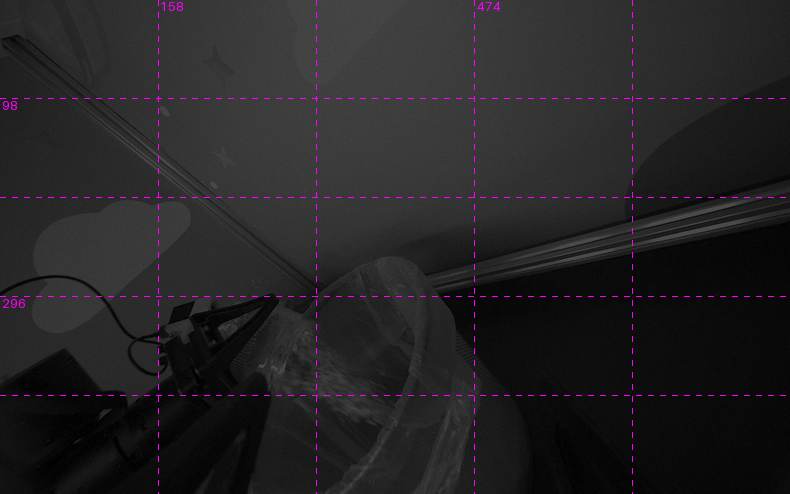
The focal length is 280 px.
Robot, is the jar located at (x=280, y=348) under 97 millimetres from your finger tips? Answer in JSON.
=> {"answer": false}
